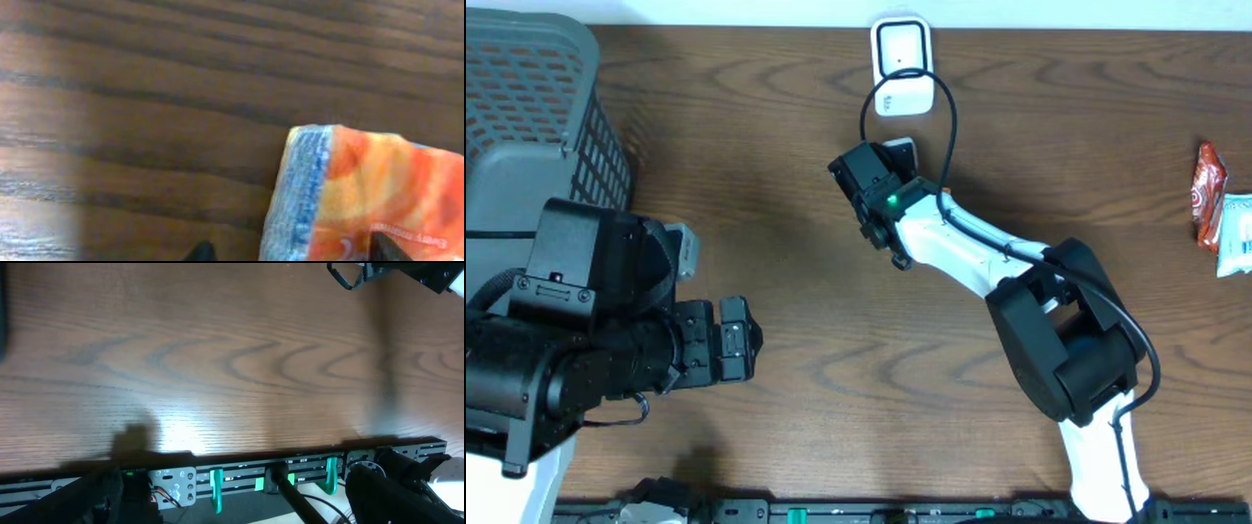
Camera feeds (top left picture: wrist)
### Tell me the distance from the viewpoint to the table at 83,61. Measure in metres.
About 0.106 m from the camera.

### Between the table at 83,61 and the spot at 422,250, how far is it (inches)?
I get 3.8 in.

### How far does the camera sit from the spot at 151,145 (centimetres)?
I'd estimate 10.7 cm.

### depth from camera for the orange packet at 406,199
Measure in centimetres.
Roughly 8.9 cm from the viewpoint.

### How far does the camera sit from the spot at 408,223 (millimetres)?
About 88 mm.

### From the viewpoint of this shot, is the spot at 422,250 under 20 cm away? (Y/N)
Y

